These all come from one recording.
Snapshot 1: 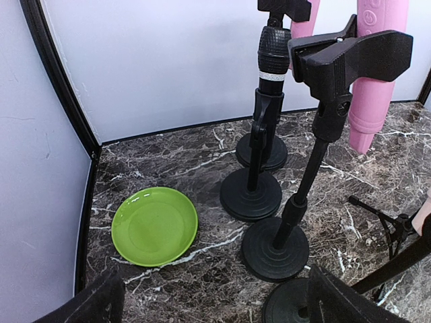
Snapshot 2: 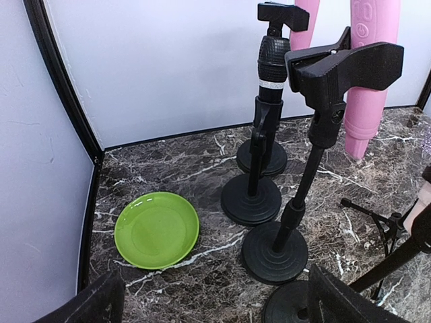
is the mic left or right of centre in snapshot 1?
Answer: right
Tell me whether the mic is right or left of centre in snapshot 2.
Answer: right
